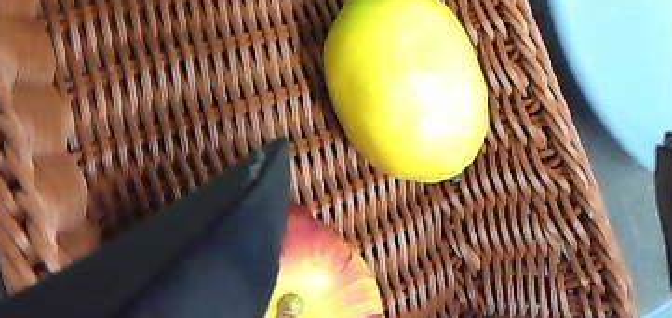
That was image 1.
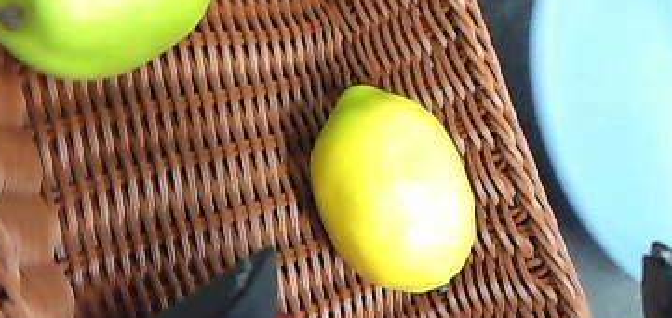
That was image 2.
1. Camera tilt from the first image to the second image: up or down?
Up.
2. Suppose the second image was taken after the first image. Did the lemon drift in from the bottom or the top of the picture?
The top.
